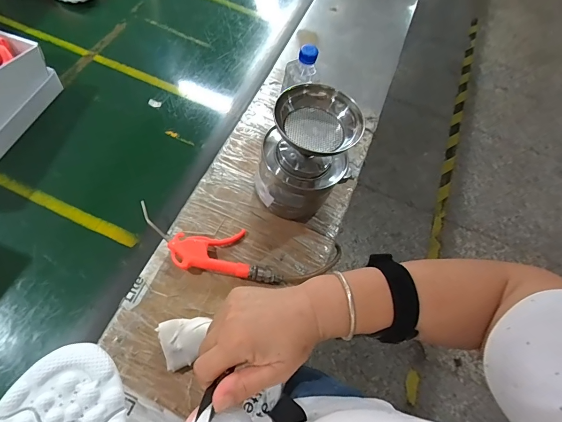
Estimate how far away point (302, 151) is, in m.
0.498
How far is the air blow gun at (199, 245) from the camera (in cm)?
56.5
